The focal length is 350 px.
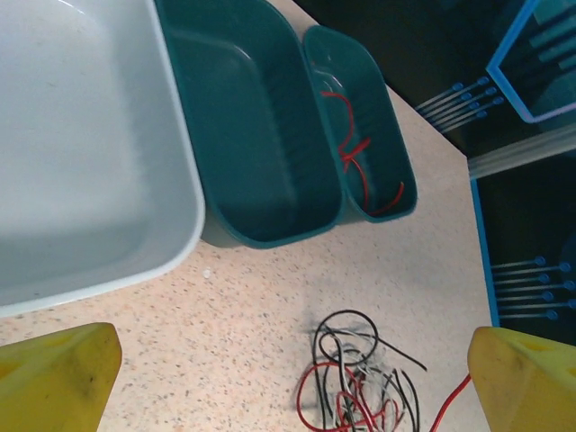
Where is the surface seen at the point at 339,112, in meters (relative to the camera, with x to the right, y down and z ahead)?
(0.075, -0.148, 0.506)

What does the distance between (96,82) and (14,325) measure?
0.614ft

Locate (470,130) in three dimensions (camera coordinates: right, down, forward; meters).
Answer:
(0.405, -0.190, 0.774)

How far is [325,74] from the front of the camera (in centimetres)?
50.0

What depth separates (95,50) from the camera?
28.5 centimetres

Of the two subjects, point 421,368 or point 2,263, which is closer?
point 2,263

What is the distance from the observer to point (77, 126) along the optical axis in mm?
261

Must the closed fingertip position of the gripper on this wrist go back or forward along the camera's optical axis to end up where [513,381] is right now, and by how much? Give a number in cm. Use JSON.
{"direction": "back", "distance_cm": 1.7}

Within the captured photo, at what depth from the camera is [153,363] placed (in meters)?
0.258

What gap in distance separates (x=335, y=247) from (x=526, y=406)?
0.361m

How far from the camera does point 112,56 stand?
288 millimetres

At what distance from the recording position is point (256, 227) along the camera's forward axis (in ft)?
1.153

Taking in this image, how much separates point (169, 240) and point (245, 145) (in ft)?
0.517

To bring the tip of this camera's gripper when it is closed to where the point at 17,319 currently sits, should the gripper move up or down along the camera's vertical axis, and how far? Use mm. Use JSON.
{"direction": "down", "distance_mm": 29}

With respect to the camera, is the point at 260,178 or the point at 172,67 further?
the point at 260,178

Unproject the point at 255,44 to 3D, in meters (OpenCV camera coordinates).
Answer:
(-0.037, -0.191, 0.389)

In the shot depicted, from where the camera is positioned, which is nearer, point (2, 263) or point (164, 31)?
point (2, 263)

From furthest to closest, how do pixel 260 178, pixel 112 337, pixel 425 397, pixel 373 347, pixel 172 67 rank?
pixel 425 397, pixel 373 347, pixel 260 178, pixel 172 67, pixel 112 337

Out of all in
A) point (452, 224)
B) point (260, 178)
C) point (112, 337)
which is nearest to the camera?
point (112, 337)

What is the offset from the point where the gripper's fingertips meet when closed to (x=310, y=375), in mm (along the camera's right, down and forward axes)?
(22, 129, 263)

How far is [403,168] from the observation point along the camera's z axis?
481 millimetres

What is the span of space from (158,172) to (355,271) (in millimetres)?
278

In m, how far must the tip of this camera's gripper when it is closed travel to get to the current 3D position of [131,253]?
0.205

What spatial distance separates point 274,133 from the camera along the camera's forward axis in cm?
40.0

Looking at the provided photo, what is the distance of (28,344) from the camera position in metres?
0.077

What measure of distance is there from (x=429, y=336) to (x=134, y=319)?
1.444ft

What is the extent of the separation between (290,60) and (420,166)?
38.3 cm
